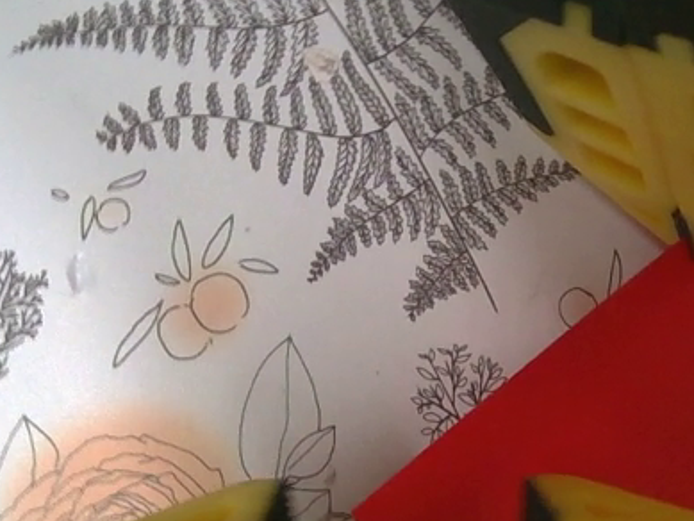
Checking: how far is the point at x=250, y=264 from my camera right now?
Around 12.8 cm.
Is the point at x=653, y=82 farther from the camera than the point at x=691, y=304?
No.
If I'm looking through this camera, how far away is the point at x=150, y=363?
That's 12.5 cm.
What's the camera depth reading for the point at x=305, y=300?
Around 12.7 cm.
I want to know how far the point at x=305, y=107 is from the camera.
Around 13.2 cm.
